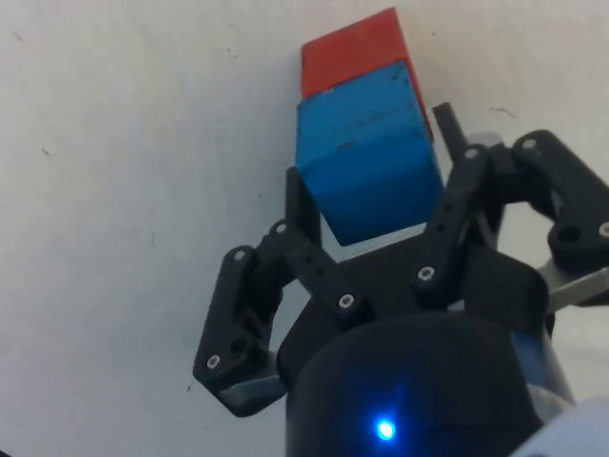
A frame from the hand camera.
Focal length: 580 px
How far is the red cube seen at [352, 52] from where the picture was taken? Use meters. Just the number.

0.263

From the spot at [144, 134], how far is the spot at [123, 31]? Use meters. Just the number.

0.059

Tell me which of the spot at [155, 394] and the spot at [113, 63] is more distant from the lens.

spot at [155, 394]

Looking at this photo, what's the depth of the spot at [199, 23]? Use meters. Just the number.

0.285

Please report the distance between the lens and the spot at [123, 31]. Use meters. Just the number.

0.287

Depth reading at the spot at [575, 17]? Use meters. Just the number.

0.286

